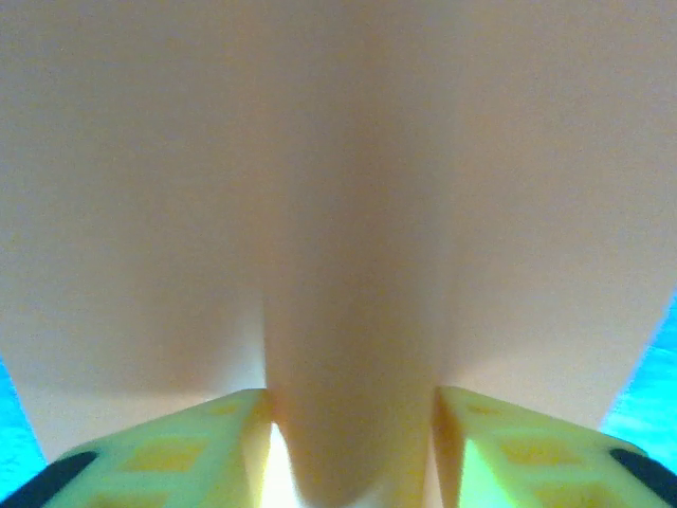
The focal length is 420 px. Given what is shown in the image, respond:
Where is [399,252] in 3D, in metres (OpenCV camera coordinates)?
(0.011, 0.000, 0.081)

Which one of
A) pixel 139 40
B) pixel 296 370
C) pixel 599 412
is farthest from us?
pixel 599 412

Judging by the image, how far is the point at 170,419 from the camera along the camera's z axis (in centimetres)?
7.5

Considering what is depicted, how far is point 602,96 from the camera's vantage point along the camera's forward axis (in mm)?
77

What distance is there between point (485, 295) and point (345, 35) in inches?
2.34

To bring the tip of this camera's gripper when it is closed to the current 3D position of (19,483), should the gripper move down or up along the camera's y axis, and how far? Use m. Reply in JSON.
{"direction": "down", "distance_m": 0.024}

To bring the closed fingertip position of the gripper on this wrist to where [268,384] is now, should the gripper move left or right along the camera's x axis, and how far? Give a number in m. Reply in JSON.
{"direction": "left", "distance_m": 0.018}

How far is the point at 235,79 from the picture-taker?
6.9cm

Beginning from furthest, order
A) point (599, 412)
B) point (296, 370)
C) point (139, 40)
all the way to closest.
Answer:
point (599, 412) > point (296, 370) > point (139, 40)

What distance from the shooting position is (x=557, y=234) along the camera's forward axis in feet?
0.287

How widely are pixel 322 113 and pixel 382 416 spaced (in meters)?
0.063

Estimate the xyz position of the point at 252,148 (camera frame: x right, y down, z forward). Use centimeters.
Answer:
(-1.6, -1.9, 7.4)

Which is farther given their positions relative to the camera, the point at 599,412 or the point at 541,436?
the point at 599,412

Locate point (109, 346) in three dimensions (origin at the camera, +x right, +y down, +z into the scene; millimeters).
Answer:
(-51, 20, 90)

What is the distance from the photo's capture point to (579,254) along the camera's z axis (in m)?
0.091

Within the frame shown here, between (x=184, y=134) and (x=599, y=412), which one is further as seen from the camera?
(x=599, y=412)

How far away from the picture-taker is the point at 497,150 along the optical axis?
7.8 cm

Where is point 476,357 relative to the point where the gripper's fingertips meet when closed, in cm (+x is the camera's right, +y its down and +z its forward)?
(3.0, -1.1, 0.6)

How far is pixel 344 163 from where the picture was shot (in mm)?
74

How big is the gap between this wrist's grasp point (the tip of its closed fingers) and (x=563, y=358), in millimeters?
56

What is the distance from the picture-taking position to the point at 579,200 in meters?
0.085

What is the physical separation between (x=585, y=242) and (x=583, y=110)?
0.029m

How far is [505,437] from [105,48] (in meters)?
0.091

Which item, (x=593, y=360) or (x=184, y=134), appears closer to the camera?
(x=184, y=134)

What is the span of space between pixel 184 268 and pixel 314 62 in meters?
0.046

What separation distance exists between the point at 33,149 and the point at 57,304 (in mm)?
32

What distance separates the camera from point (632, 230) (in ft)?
0.297
